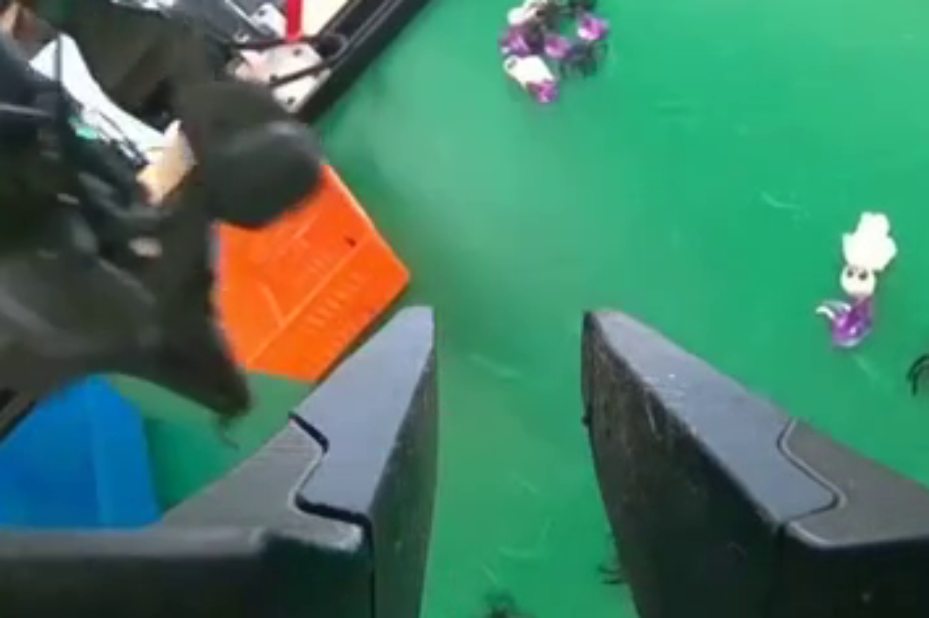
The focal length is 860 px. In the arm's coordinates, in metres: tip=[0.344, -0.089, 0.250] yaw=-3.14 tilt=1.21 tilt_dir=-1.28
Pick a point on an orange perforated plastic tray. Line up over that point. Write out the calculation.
Orange perforated plastic tray: pixel (341, 286)
Going straight down, the gripper lands: below the image
Offset right in the image ≈ -0.233 m
Offset up in the image ≈ 0.238 m
Image right, in the arm's axes = (cos(yaw), sin(yaw)) = (cos(-3.14), sin(-3.14)) = (-1.000, -0.002)
Image up, in the arm's axes = (-sin(yaw), cos(yaw)) = (0.002, -1.000)
Move = offset right × image right + offset up × image up = -0.233 × (-1.000, -0.002) + 0.238 × (0.002, -1.000) = (0.233, -0.238) m
Goal = tip + move = (0.344, -0.089) + (0.233, -0.238) = (0.577, -0.327) m
Distance to move = √(0.233² + (-0.238)²) = 0.333 m
Lined up to begin with (within 0.02 m)? 0.333 ≥ 0.02, so no
